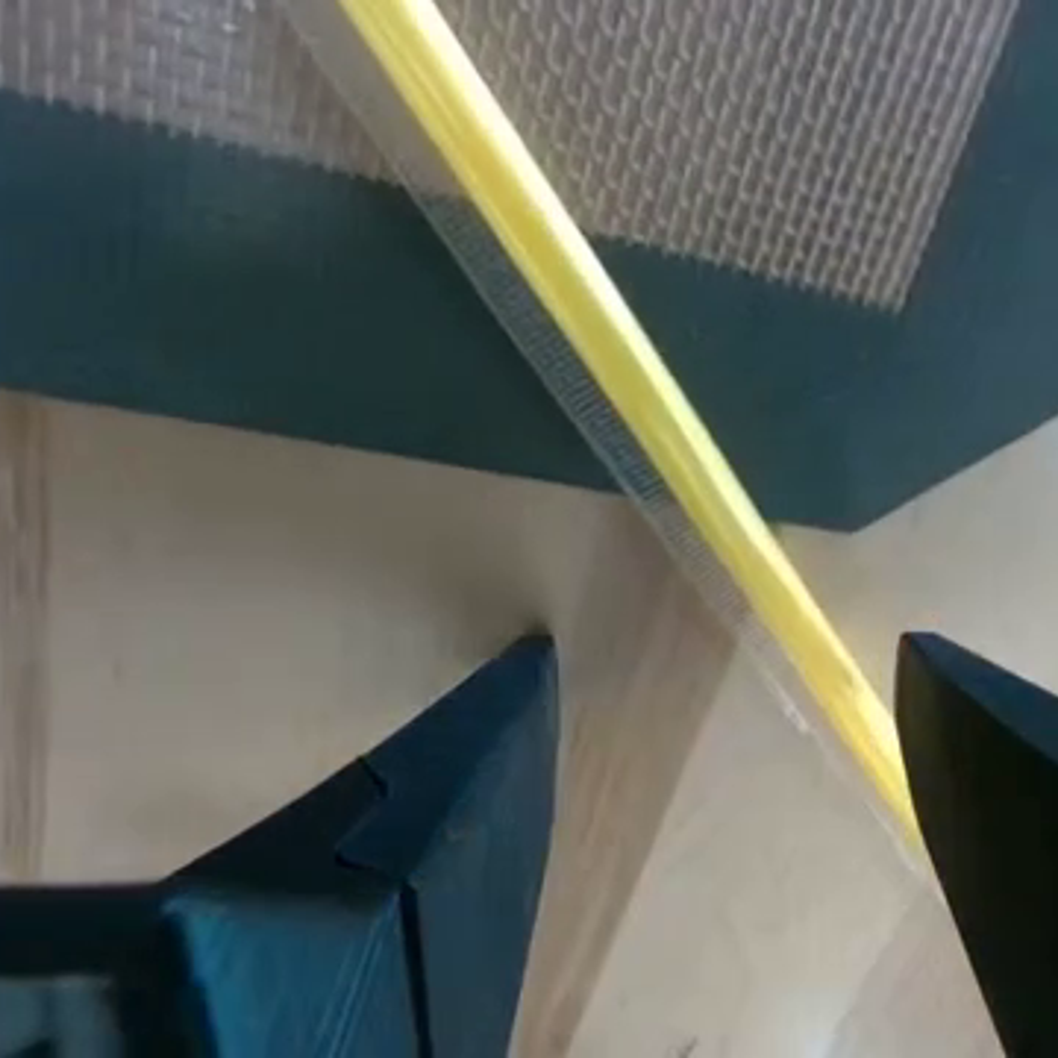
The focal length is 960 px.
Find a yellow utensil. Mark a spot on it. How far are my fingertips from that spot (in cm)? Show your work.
Where the fingertips would meet: at (752, 687), depth ~ 10.9 cm
Yellow utensil: at (609, 415), depth ~ 9.5 cm
Ahead = object depth - fingertip depth = 9.5 - 10.9 = -1.4 cm
Right of the fingertips ~ -1.5 cm
Down from the fingertips ~ -2.9 cm
Distance = sqrt(ahead**2 + right**2 + down**2) = sqrt((-1.4)**2 + (-1.5)**2 + (-2.9)**2) = 3.6 cm
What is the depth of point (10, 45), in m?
0.07
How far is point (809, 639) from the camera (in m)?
0.11
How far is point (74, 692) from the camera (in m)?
0.10
